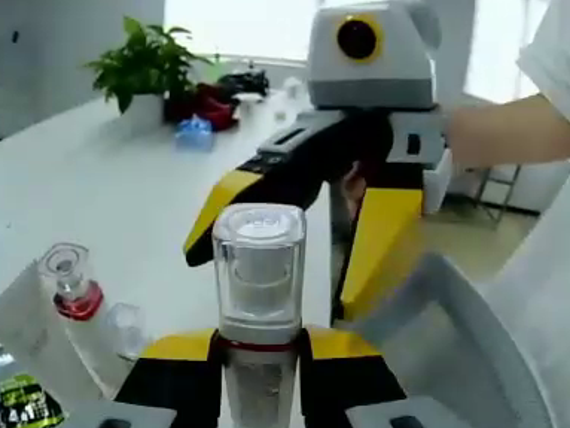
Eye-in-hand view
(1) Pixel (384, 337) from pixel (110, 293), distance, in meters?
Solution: 0.344 m
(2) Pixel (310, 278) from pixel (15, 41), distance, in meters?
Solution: 3.333 m
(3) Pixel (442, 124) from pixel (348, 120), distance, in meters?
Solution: 0.055 m
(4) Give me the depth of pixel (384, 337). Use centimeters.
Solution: 29.7 cm
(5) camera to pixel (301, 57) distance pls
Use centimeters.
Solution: 204.3 cm
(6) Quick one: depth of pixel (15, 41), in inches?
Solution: 70.5 in
